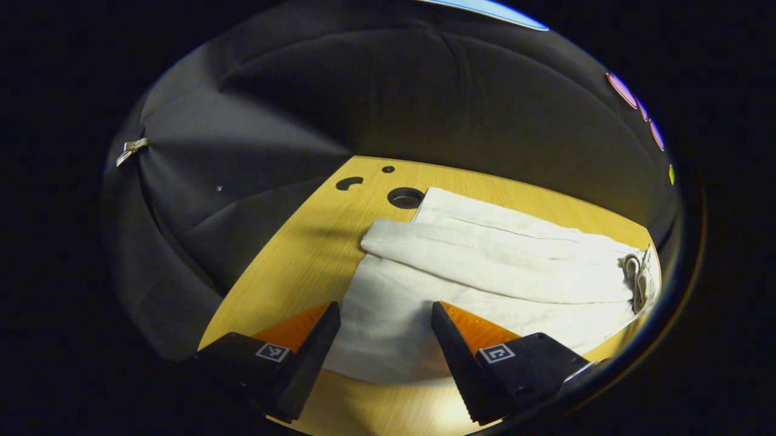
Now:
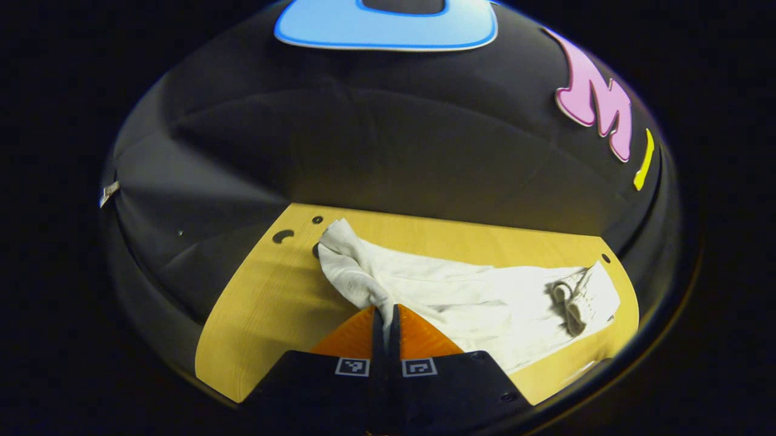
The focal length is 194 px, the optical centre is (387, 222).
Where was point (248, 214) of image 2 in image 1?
[305, 166]
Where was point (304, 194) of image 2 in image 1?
[371, 146]
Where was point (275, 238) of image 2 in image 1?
[339, 186]
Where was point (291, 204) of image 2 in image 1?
[353, 157]
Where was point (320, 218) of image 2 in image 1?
[391, 168]
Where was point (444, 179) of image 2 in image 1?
[531, 134]
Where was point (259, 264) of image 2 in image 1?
[316, 215]
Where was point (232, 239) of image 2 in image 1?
[280, 196]
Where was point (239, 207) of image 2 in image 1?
[292, 158]
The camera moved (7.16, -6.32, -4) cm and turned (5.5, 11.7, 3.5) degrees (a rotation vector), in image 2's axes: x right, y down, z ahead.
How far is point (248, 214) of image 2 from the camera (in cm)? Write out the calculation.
Match in image 1: (305, 166)
Lens distortion: too large to triangulate
Depth ≈ 37.5 cm
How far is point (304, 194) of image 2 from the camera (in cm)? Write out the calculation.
Match in image 1: (371, 146)
Lens distortion: too large to triangulate
Depth ≈ 36.8 cm
